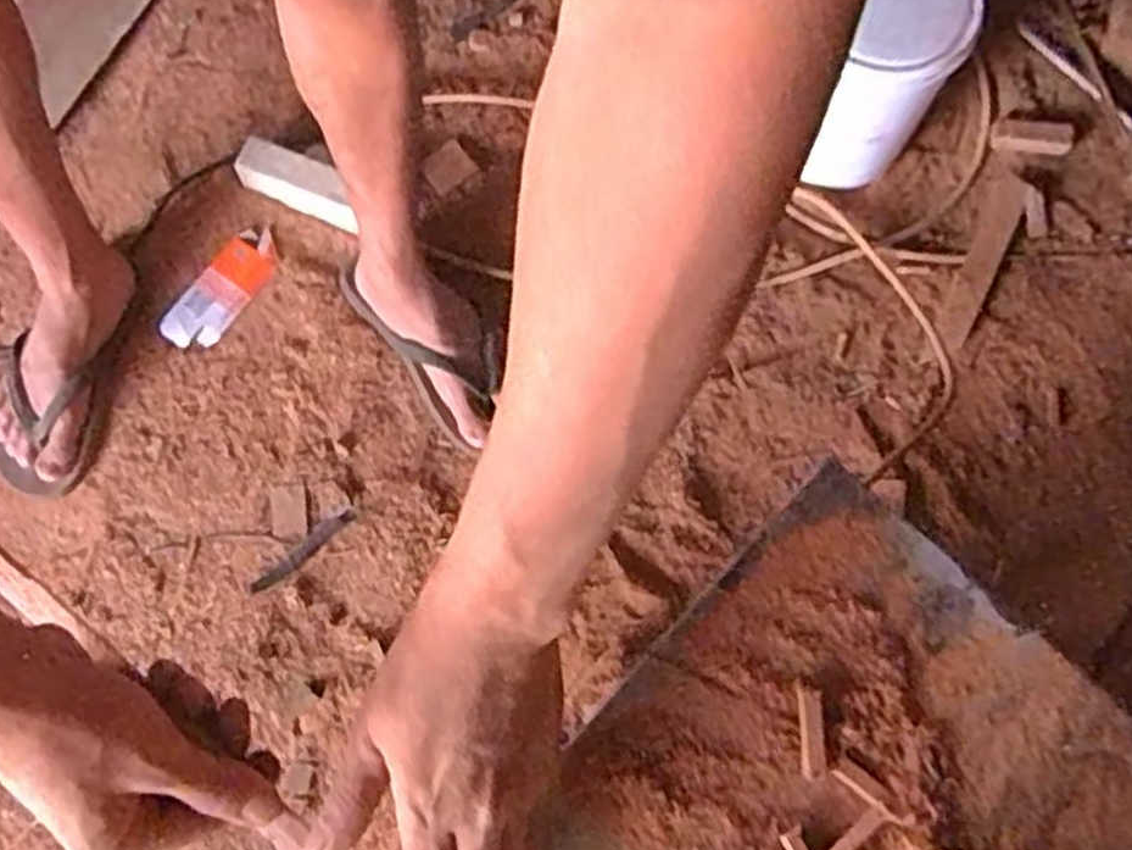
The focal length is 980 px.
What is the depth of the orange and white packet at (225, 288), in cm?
105.5
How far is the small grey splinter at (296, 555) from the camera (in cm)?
98.7
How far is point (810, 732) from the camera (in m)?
0.450
